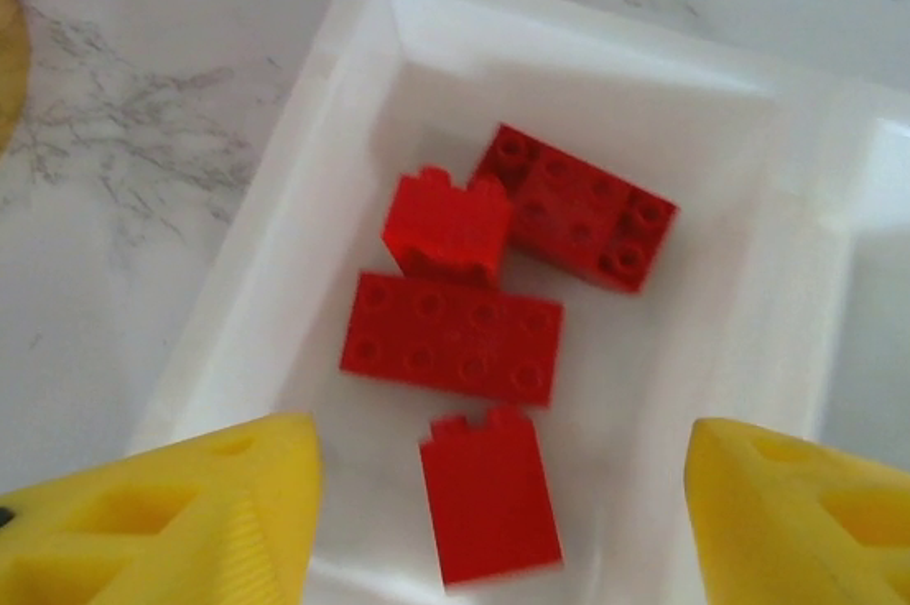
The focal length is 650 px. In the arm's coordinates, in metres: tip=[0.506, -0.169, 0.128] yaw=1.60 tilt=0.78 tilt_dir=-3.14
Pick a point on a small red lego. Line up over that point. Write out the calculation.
Small red lego: at (443, 230)
Going straight down, the gripper lands at: (496, 436)
Offset right in the picture ≈ -0.015 m
Offset up in the picture ≈ 0.053 m
Picture right, in the arm's axes = (cos(yaw), sin(yaw)) = (cos(1.60), sin(1.60)) = (-0.029, 1.000)
Picture up, in the arm's axes = (-sin(yaw), cos(yaw)) = (-1.000, -0.029)
Move = offset right * picture right + offset up * picture up = -0.015 * (-0.029, 1.000) + 0.053 * (-1.000, -0.029) = (-0.053, -0.017) m
New position = tip + move = (0.506, -0.169) + (-0.053, -0.017) = (0.453, -0.186) m
Length of the move = sqrt((-0.053)^2 + (-0.017)^2) = 0.056 m
Lined up before the move (within 0.02 m)? 0.056 >= 0.02, so no
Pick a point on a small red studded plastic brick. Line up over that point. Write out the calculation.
Small red studded plastic brick: at (431, 334)
Going straight down, the gripper lands at: (496, 436)
Offset right in the picture ≈ -0.020 m
Offset up in the picture ≈ 0.029 m
Picture right, in the arm's axes = (cos(yaw), sin(yaw)) = (cos(1.60), sin(1.60)) = (-0.029, 1.000)
Picture up, in the arm's axes = (-sin(yaw), cos(yaw)) = (-1.000, -0.029)
Move = offset right * picture right + offset up * picture up = -0.020 * (-0.029, 1.000) + 0.029 * (-1.000, -0.029) = (-0.028, -0.021) m
New position = tip + move = (0.506, -0.169) + (-0.028, -0.021) = (0.478, -0.190) m
Length of the move = sqrt((-0.028)^2 + (-0.021)^2) = 0.035 m
Lined up before the move (within 0.02 m)? 0.035 >= 0.02, so no
